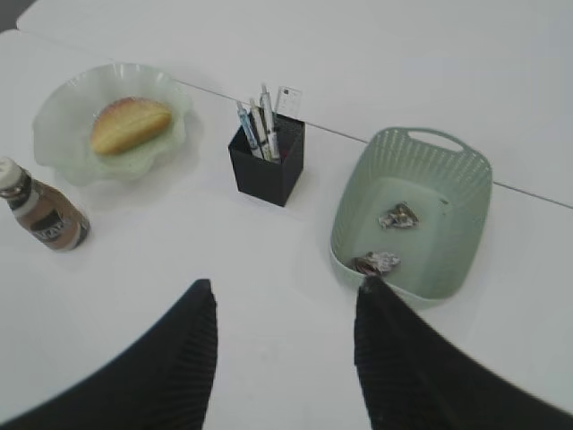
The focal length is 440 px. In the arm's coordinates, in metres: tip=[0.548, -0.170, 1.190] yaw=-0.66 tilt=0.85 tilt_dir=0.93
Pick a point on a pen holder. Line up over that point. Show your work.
Pen holder: at (269, 181)
Going straight down, the gripper lands at: (285, 369)
Gap right in the image ≈ -0.017 m
Gap up in the image ≈ 0.218 m
Image right, in the arm's axes = (cos(yaw), sin(yaw)) = (cos(-0.66), sin(-0.66)) = (0.790, -0.613)
Image up, in the arm's axes = (-sin(yaw), cos(yaw)) = (0.613, 0.790)
Move = gap right × image right + gap up × image up = -0.017 × (0.790, -0.613) + 0.218 × (0.613, 0.790) = (0.120, 0.183) m
New position = tip + move = (0.548, -0.170) + (0.120, 0.183) = (0.668, 0.013) m
Distance to move = √(0.120² + 0.183²) = 0.219 m
Lined up before the move (within 0.02 m)? 0.219 ≥ 0.02, so no
